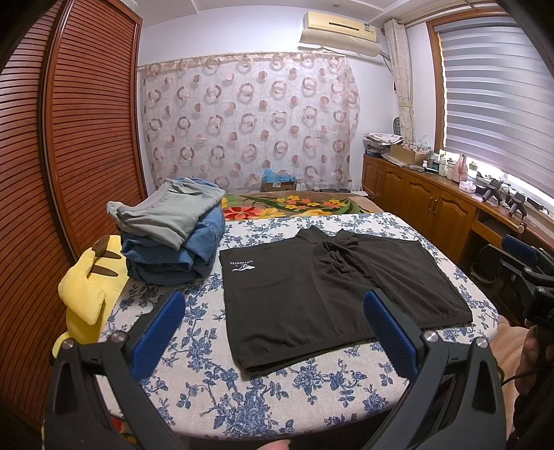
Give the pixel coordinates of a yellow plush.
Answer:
(86, 287)

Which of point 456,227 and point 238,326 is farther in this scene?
point 456,227

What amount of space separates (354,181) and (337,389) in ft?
7.922

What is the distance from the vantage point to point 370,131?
206.5 centimetres

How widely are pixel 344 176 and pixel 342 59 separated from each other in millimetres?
1348

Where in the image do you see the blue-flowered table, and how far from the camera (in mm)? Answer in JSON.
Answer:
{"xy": [270, 394], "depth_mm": 170}

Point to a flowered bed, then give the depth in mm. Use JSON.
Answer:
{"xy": [294, 204], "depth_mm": 1407}

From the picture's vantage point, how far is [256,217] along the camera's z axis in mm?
1263

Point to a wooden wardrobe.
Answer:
(70, 155)

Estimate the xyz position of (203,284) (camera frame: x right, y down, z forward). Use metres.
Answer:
(-0.116, 0.089, 0.323)

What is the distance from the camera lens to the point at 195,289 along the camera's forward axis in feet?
1.026

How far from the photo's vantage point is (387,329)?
3.01 inches

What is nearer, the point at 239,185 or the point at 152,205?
the point at 152,205

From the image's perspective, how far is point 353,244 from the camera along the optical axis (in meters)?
0.413

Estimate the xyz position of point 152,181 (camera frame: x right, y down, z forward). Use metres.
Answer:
(-1.341, -0.533, 2.010)

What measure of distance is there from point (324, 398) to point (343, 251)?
0.873 ft

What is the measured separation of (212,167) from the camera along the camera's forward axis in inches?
80.89

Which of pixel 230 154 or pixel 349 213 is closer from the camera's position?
pixel 349 213

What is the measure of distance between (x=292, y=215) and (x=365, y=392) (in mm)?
1140

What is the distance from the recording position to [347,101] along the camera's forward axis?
6.114ft

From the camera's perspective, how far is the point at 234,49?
4.972 ft
